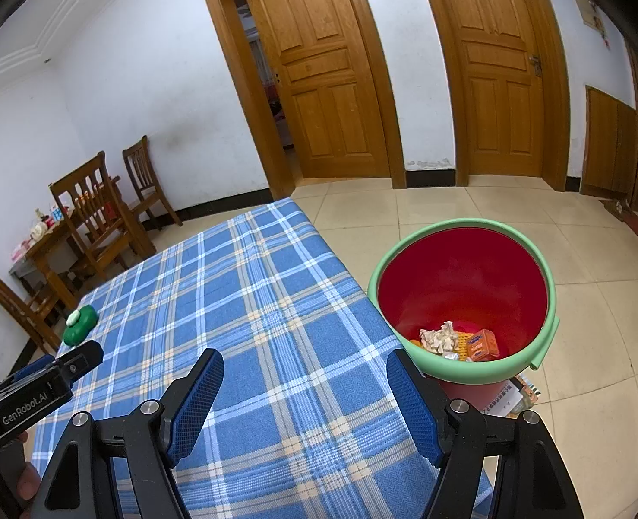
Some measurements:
Q: How far does the camera sit from the point at x=270, y=122?
A: approximately 5.8ft
Q: Give me the range from the camera to the point at x=358, y=87.
A: approximately 5.1ft
Q: What is the depth value of the point at x=250, y=170?
A: approximately 6.2ft
Q: The point at x=270, y=122 to the point at x=297, y=282, how far?
A: approximately 5.9ft
